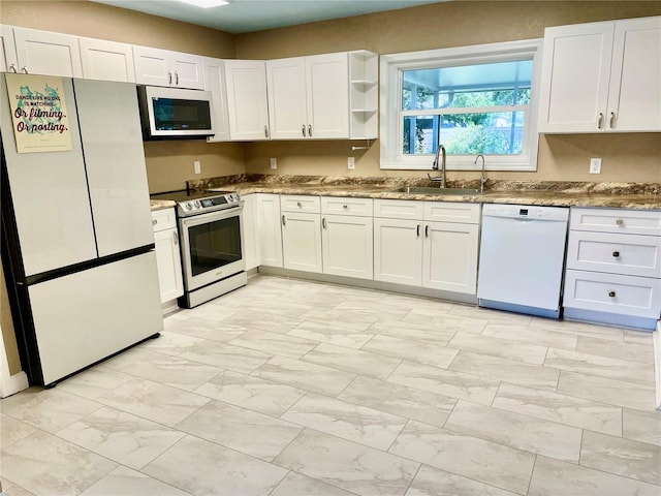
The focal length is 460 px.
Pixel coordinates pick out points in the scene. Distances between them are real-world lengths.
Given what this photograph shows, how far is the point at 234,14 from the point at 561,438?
13.8ft

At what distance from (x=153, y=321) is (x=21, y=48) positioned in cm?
203

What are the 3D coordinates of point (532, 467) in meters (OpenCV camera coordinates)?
(0.88, 0.96, 1.99)

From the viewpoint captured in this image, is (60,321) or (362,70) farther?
(362,70)

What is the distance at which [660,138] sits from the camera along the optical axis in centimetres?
343

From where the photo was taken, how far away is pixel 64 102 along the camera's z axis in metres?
2.62

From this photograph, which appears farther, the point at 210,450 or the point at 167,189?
the point at 167,189

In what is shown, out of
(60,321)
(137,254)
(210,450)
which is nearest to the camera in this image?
(210,450)

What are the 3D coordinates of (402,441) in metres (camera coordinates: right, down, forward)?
(0.34, 0.92, 2.17)

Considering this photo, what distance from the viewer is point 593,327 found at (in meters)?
3.39

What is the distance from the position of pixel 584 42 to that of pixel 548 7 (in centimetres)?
60

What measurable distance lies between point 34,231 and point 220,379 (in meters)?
1.34

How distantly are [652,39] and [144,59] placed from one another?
3775 mm

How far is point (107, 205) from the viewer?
2.93m

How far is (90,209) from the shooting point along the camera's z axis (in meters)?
2.82

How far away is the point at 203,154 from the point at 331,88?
1.52 metres

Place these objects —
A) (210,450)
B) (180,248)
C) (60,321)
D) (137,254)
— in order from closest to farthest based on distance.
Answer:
(210,450)
(60,321)
(137,254)
(180,248)

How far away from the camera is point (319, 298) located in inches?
164

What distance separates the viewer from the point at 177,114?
395 centimetres

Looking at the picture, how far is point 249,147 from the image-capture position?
5.36m

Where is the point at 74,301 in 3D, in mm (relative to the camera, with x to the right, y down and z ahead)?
(-1552, 323, 2770)

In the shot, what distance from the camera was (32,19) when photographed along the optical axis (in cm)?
327

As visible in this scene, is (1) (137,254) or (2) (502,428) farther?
(1) (137,254)
